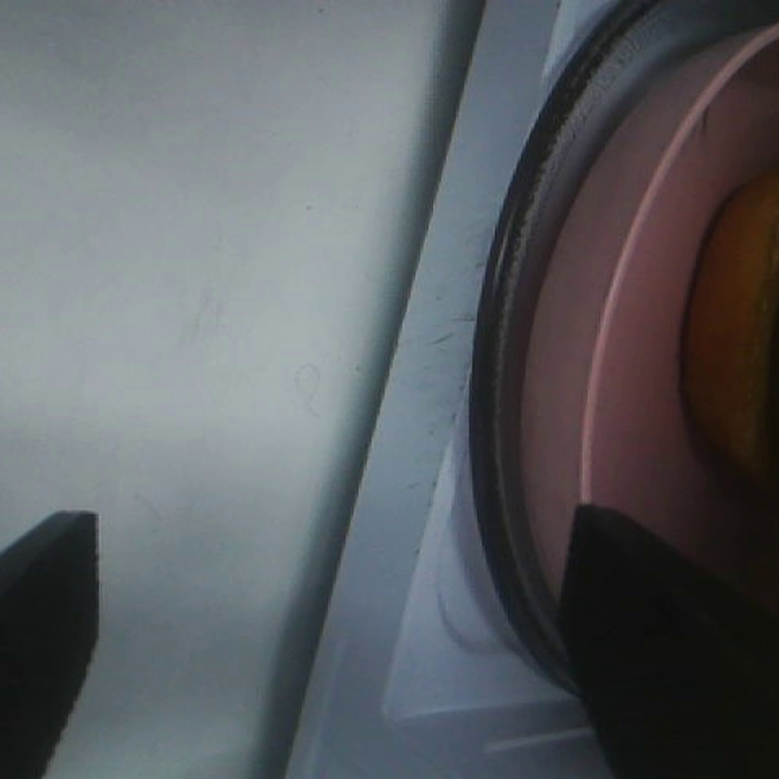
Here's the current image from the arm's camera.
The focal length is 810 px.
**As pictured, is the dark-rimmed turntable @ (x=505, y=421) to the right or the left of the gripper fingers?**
Right.

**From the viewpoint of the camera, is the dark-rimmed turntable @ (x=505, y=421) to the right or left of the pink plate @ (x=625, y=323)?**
Left.

